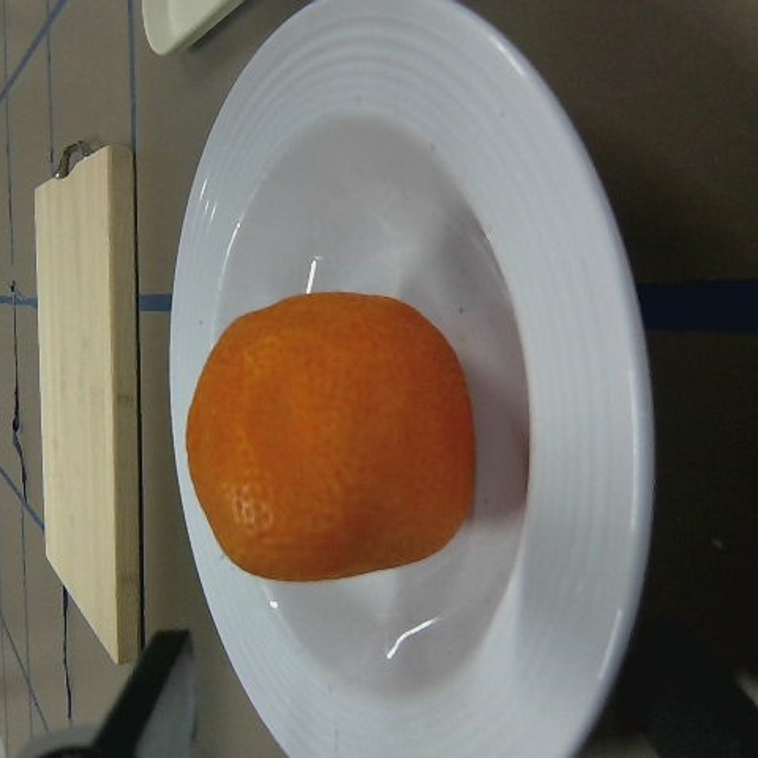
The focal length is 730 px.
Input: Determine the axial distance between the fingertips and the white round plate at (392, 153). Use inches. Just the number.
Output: 1.7
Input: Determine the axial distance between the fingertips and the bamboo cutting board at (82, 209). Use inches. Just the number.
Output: 13.7
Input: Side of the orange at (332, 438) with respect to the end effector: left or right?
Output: left
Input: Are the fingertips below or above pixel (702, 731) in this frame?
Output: above
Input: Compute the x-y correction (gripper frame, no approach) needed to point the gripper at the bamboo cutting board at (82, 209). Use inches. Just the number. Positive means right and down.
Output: -7.8, -5.3
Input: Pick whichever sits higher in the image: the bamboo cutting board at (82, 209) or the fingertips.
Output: the bamboo cutting board at (82, 209)
